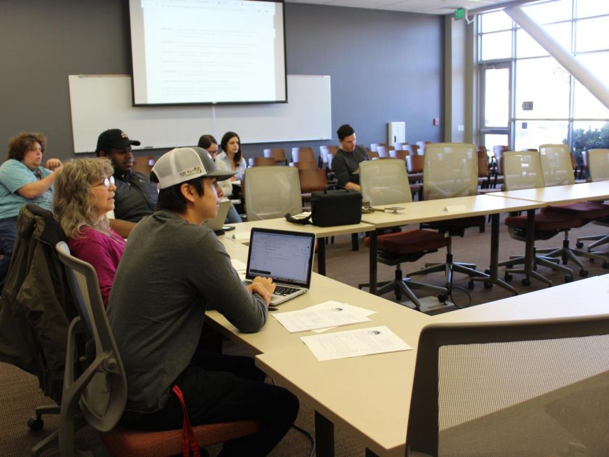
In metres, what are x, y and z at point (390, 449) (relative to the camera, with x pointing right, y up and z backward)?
(0.18, -0.46, -1.27)

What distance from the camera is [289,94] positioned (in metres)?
10.2

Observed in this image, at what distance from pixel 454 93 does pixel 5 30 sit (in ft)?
26.1

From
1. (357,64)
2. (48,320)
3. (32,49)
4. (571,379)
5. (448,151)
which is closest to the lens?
(571,379)

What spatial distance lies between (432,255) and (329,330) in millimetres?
4295

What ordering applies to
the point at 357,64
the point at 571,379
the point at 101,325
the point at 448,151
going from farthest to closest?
the point at 357,64 > the point at 448,151 > the point at 101,325 > the point at 571,379

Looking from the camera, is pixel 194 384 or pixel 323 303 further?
pixel 323 303

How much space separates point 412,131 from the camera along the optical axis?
11.9m

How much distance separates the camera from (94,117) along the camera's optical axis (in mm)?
8758

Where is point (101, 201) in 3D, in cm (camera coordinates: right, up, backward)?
(-78, 10, -236)

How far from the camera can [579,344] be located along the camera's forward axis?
100cm

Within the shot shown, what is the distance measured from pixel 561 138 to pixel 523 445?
1107 cm

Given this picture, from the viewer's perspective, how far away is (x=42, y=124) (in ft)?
28.2

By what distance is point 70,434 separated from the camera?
1.85 metres

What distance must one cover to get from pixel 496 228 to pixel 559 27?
7378 mm

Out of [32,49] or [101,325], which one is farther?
[32,49]

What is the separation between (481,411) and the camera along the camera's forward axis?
1.04 m

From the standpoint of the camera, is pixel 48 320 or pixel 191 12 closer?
pixel 48 320

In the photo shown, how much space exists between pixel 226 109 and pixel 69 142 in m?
2.39

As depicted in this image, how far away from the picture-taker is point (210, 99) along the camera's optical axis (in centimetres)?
937

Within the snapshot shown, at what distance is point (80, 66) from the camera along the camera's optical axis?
28.6 ft

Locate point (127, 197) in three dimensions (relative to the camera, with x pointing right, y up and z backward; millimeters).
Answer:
(-1019, 177, -3523)

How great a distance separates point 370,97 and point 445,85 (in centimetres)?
188
